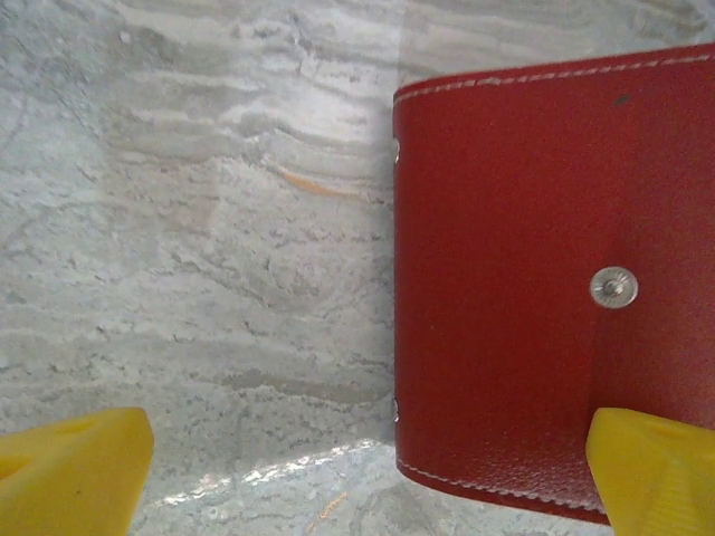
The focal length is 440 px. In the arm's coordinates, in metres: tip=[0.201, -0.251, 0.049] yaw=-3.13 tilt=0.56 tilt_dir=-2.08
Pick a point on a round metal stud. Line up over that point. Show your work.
Round metal stud: pixel (615, 284)
Going straight down, the gripper lands at: (332, 393)
Error right in the picture ≈ 0.050 m
Error up in the picture ≈ 0.031 m
Picture right, in the arm's axes = (cos(yaw), sin(yaw)) = (cos(-3.13), sin(-3.13)) = (-1.000, -0.012)
Picture up, in the arm's axes = (-sin(yaw), cos(yaw)) = (0.012, -1.000)
Move = error right · picture right + error up · picture up = 0.050 · (-1.000, -0.012) + 0.031 · (0.012, -1.000) = (-0.050, -0.032) m
Target = tip + move = (0.201, -0.251) + (-0.050, -0.032) = (0.151, -0.283) m
Distance to move = √((-0.050)² + (-0.032)²) = 0.059 m
Lined up before moving (within 0.02 m)? 0.059 ≥ 0.02, so no
